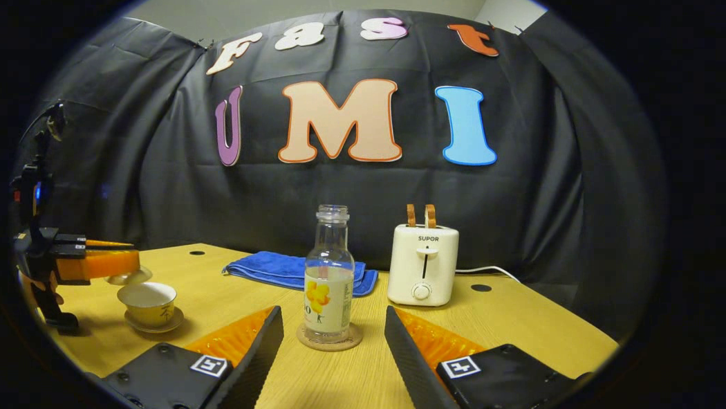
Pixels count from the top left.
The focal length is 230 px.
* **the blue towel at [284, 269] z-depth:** 462 mm
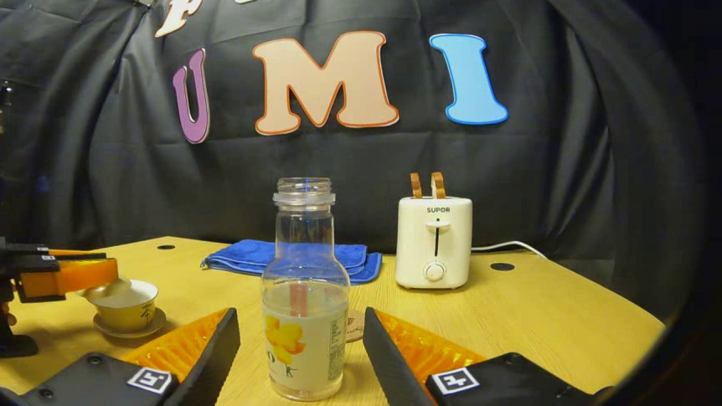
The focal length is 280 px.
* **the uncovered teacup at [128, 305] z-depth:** 161 mm
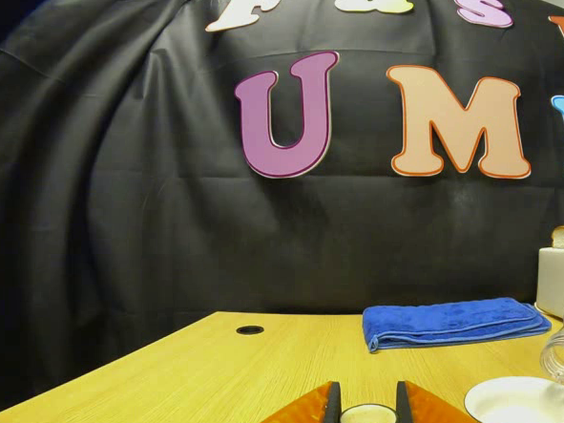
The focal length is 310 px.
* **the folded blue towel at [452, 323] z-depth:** 422 mm
